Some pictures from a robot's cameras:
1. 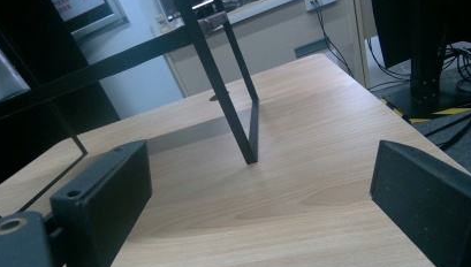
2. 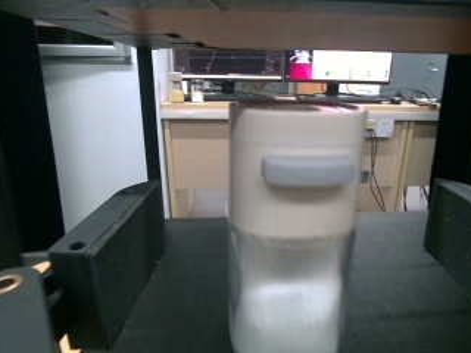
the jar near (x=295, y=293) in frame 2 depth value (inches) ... 5.4
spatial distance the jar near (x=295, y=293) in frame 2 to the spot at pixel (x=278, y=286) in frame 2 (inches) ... 0.3
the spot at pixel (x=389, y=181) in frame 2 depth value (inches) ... 65.9
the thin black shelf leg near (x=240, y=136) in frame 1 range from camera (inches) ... 9.7
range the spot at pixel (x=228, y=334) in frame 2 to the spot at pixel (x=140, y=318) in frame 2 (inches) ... 1.9
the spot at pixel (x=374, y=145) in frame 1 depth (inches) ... 8.6
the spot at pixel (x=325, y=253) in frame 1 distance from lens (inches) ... 5.9
